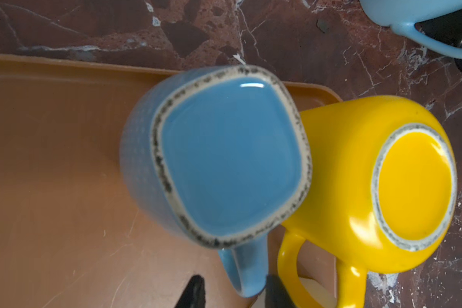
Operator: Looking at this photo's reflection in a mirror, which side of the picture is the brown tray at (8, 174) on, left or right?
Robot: right
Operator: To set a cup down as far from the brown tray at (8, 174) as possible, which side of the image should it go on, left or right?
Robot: right
